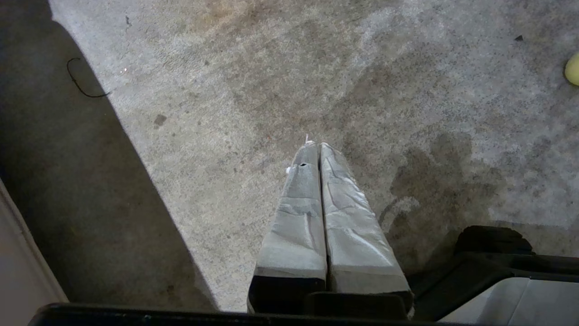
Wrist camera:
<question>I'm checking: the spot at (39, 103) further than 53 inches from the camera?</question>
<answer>Nope</answer>
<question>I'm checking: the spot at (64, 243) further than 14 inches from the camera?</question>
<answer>Yep</answer>
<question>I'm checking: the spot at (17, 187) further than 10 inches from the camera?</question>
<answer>Yep</answer>
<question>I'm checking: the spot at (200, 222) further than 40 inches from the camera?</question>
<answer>Nope</answer>
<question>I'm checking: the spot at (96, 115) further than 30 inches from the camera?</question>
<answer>Nope</answer>
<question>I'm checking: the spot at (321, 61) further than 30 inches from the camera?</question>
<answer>Nope</answer>
